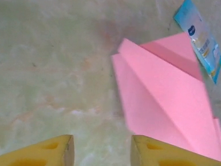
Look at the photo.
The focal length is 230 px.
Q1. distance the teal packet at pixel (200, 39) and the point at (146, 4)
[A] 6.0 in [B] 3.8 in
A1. [A] 6.0 in

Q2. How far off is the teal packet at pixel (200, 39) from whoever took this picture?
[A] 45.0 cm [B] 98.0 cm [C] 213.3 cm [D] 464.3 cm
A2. [A] 45.0 cm

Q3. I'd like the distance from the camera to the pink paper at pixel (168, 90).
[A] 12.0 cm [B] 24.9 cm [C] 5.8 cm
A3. [B] 24.9 cm

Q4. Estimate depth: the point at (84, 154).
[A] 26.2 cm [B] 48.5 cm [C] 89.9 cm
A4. [A] 26.2 cm

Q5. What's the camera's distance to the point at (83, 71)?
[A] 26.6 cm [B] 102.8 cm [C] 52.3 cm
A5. [A] 26.6 cm

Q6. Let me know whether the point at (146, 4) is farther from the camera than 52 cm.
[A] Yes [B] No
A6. [B] No

